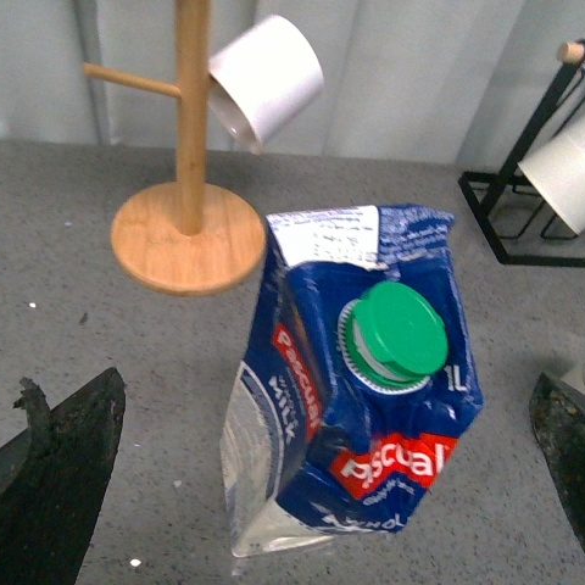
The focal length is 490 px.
1. how far is the hand from the cup at (x=267, y=73) at the finger tips
Answer in a sentence.
The distance separating the cup at (x=267, y=73) from the fingertips is 27.6 centimeters.
2. Which way must you shift to be aligned with the wooden mug tree: left or right? Answer in a sentence.
Aligning the TCP with the wooden mug tree requires a shift to the left.
3. Find the depth of the wooden mug tree. Answer in a sentence.
Seen from the camera, the wooden mug tree lies at a depth of 41.0 centimeters.
